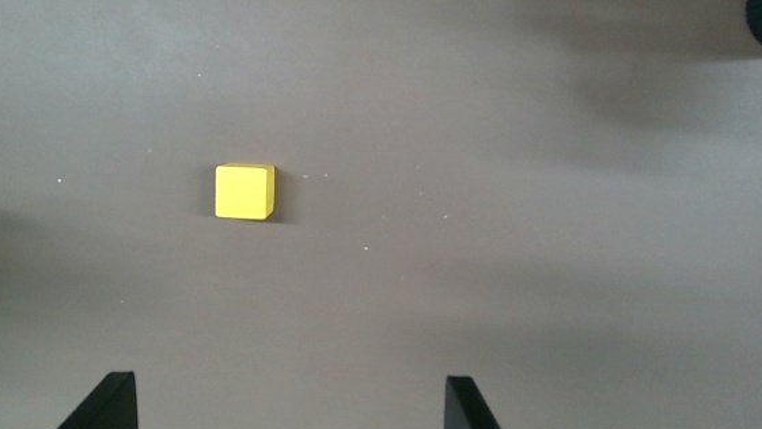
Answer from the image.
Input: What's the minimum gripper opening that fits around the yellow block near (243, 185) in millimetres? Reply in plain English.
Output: To fit around the yellow block near (243, 185), the fingers should spread 54 mm.
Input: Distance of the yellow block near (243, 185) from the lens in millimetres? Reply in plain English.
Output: The depth of the yellow block near (243, 185) is 495 mm.
